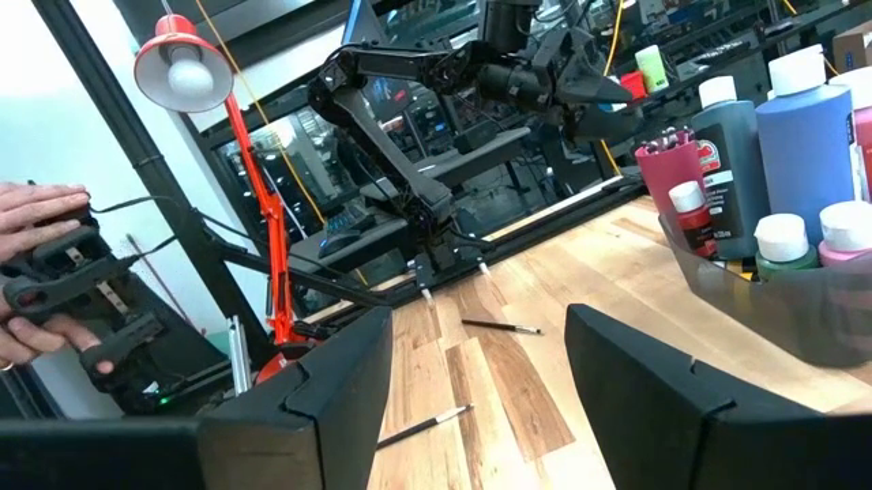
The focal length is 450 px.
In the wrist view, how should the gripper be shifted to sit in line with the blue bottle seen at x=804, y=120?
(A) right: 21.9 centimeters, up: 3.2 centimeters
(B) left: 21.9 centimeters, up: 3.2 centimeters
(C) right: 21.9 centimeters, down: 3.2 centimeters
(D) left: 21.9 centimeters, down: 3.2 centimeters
(A)
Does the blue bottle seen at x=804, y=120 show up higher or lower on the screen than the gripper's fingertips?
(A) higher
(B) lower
(A)
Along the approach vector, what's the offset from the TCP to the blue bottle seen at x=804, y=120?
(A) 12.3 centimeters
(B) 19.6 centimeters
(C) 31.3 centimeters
(B)
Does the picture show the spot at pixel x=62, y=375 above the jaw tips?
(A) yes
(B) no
(B)
